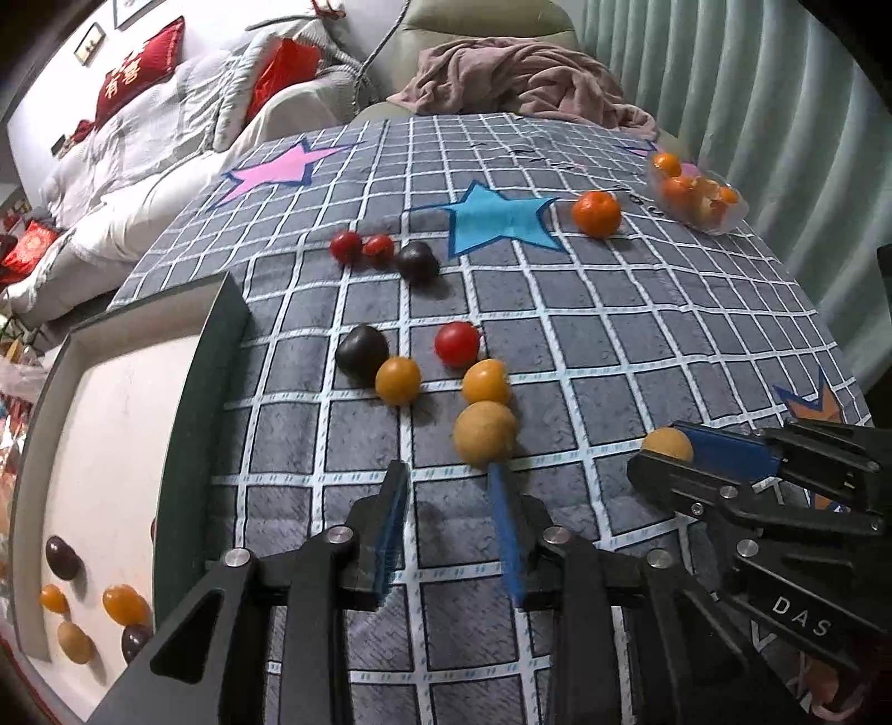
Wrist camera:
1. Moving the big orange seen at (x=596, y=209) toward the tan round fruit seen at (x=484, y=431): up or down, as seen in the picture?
down
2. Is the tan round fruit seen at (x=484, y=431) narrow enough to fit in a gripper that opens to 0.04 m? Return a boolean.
True
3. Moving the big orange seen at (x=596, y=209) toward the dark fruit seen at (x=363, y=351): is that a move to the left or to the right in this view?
left
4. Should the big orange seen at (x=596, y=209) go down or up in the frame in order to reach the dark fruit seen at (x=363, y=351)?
down
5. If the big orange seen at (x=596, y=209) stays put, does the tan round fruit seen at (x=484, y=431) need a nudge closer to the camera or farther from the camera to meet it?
farther
